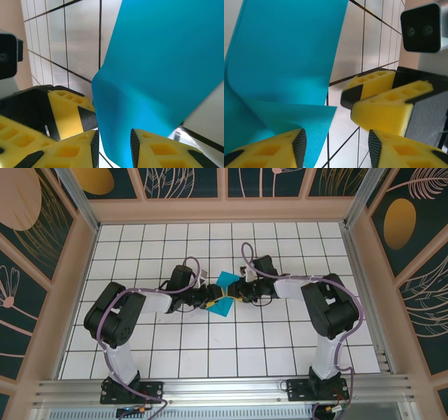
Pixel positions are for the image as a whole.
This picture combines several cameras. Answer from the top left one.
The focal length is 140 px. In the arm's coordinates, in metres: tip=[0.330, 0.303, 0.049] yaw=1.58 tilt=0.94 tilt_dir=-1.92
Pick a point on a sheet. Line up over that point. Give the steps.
Sheet: at (157, 70)
Going straight down, the gripper lands at: (149, 121)
Gap right in the image ~ 0.007 m
Gap up in the image ~ 0.043 m
Image right, in the arm's axes = (cos(yaw), sin(yaw)) = (cos(1.58), sin(1.58)) = (-0.009, 1.000)
Image up, in the arm's axes = (-sin(yaw), cos(yaw)) = (-1.000, -0.009)
Move = gap right * image right + gap up * image up = 0.007 * (-0.009, 1.000) + 0.043 * (-1.000, -0.009) = (-0.043, 0.007) m
New position = tip + move = (0.330, 0.303) + (-0.043, 0.007) = (0.287, 0.310) m
Length of the move = sqrt((-0.043)**2 + 0.007**2) = 0.044 m
Lined up already (within 0.02 m)? 0.044 >= 0.02, so no
